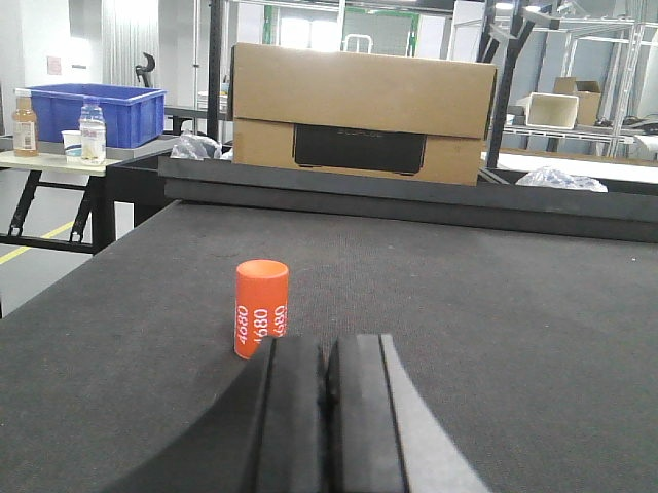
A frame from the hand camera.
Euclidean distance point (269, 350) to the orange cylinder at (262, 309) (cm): 33.6
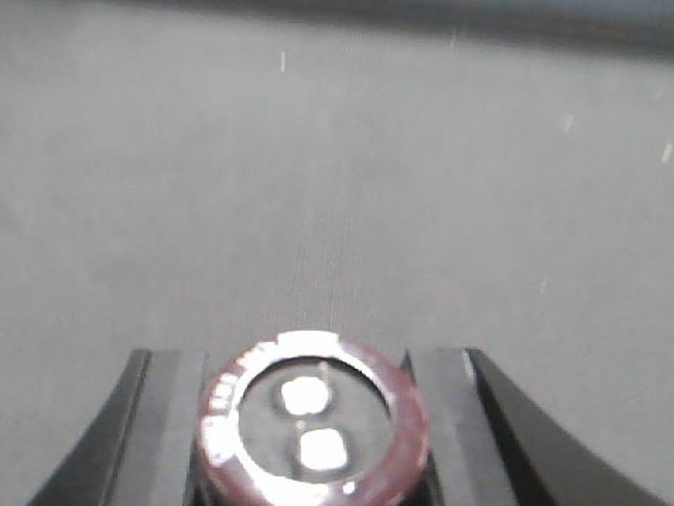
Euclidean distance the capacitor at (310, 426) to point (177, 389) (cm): 1.9
